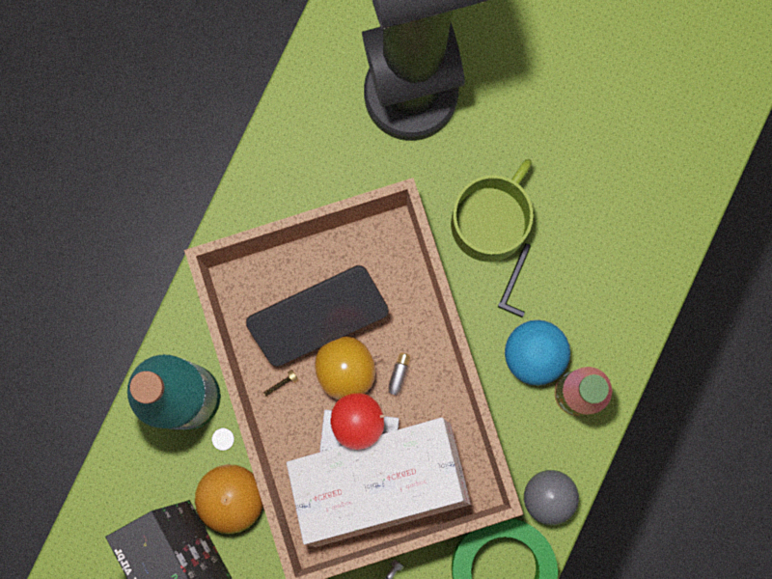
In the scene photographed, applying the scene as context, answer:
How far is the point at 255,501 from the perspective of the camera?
1685 millimetres

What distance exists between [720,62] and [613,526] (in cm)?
89.0

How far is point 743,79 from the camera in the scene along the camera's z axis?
70.43 inches

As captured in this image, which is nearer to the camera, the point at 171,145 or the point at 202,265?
the point at 202,265

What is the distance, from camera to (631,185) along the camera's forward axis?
5.829ft

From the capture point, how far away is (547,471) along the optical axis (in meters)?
1.705

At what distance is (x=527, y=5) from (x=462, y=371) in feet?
1.454

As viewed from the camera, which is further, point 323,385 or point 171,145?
point 171,145

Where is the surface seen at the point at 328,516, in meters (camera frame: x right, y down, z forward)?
(-0.062, 0.247, 1.658)

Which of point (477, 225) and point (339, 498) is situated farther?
point (477, 225)

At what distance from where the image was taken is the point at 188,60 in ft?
8.155

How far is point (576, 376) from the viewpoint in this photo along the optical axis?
1635mm

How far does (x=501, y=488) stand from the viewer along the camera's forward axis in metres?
1.690

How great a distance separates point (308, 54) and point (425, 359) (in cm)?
38.4

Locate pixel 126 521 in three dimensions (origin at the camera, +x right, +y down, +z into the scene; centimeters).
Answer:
(-29.5, 26.5, 174.0)

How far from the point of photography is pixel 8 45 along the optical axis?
248.9 centimetres

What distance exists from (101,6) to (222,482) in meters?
1.099
